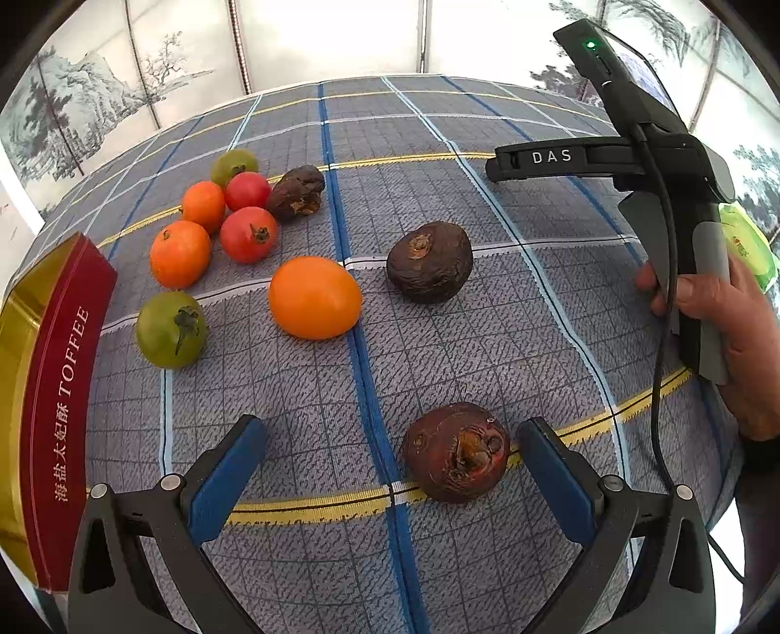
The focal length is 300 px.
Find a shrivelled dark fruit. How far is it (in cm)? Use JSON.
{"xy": [429, 265], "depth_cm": 11.6}
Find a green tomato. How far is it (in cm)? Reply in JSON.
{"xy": [171, 328], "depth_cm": 9.9}
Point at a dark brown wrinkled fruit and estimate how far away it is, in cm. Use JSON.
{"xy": [456, 447], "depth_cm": 8.7}
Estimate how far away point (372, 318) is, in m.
0.131
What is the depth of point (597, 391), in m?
0.113
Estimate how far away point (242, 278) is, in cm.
14.4
